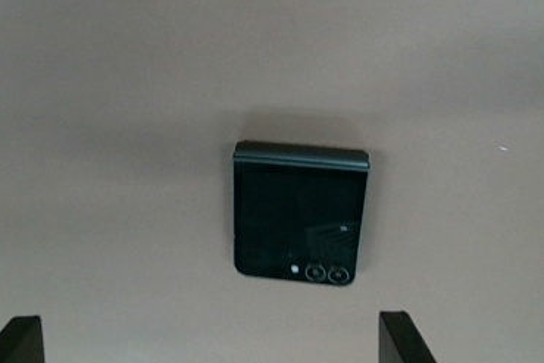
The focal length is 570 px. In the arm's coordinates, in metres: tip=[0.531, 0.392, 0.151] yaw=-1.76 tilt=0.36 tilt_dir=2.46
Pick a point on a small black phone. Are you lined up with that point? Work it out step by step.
Small black phone: pixel (302, 210)
Spot straight below the gripper: (275, 110)
Gap right in the picture ≈ 0.017 m
Gap up in the picture ≈ -0.051 m
Picture right, in the arm's axes = (cos(yaw), sin(yaw)) = (cos(-1.76), sin(-1.76)) = (-0.188, -0.982)
Picture up, in the arm's axes = (-sin(yaw), cos(yaw)) = (0.982, -0.188)
Move = gap right · picture right + gap up · picture up = 0.017 · (-0.188, -0.982) + (-0.051) · (0.982, -0.188) = (-0.053, -0.007) m
Goal = tip + move = (0.531, 0.392) + (-0.053, -0.007) = (0.478, 0.385) m
Distance to move = √((-0.053)² + (-0.007)²) = 0.053 m
Lined up (within 0.02 m)? 0.053 ≥ 0.02, so no
